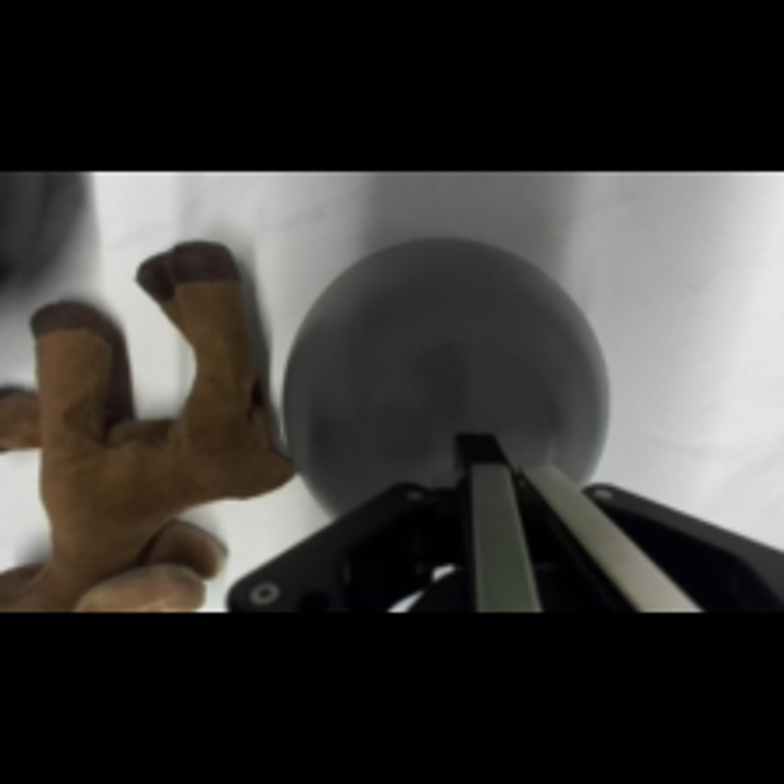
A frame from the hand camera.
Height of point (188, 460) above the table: 4 centimeters
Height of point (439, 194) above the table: 0 centimeters
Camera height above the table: 23 centimeters
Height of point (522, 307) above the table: 5 centimeters
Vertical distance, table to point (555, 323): 4 centimeters
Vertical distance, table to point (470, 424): 7 centimeters
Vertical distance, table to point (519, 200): 0 centimeters
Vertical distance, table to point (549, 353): 5 centimeters
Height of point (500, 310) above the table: 5 centimeters
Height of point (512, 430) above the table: 6 centimeters
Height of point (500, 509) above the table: 14 centimeters
